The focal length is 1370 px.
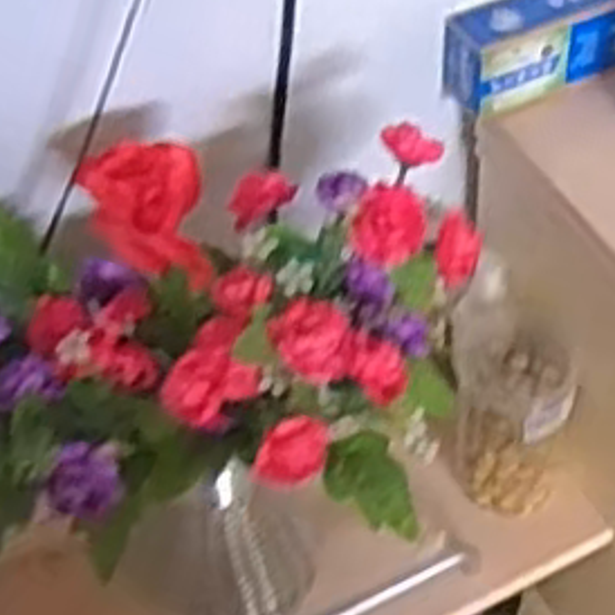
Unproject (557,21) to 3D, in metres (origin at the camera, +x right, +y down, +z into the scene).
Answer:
(0.130, -0.149, 0.697)

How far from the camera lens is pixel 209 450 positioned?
0.633 m

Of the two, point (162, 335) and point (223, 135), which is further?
point (223, 135)

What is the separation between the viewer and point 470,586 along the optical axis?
0.779 metres

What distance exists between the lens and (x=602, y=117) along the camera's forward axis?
2.446 ft

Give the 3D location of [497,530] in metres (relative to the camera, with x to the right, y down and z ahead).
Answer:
(0.112, 0.131, 0.804)

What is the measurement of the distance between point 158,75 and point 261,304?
0.133m

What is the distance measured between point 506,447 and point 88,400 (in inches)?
10.26

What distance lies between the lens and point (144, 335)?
0.617m

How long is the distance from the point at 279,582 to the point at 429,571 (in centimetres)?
8.5

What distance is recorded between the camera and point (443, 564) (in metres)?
0.779

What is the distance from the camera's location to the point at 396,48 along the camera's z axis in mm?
709

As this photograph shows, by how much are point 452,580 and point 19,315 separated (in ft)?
0.997

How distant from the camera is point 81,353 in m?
0.594

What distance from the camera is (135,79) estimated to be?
64.9 cm

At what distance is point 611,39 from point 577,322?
0.544 ft

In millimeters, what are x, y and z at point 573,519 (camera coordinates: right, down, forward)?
(158, 125, 807)

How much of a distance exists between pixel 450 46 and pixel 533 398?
196 millimetres

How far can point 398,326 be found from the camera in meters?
0.601
